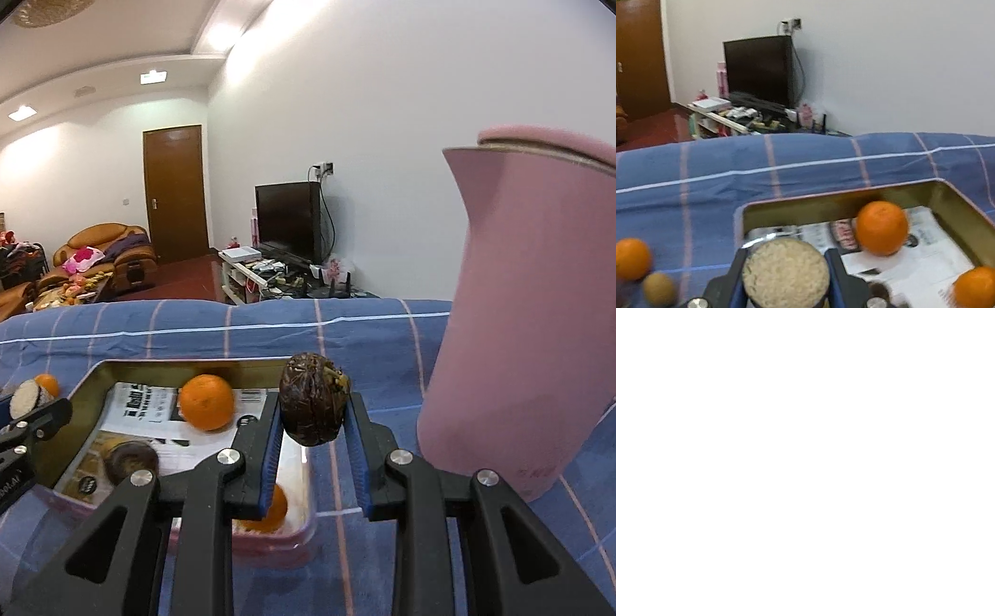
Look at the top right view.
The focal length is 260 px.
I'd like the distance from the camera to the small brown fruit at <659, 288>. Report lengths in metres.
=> 0.144 m, roughly.
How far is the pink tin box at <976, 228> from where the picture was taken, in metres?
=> About 0.189 m from the camera.
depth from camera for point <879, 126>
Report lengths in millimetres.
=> I'd estimate 1272 mm.
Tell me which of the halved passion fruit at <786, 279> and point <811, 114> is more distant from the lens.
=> Point <811, 114> lies farther out.
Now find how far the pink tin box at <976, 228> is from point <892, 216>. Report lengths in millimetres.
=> That's roughly 86 mm.
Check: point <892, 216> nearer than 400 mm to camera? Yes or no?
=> Yes.
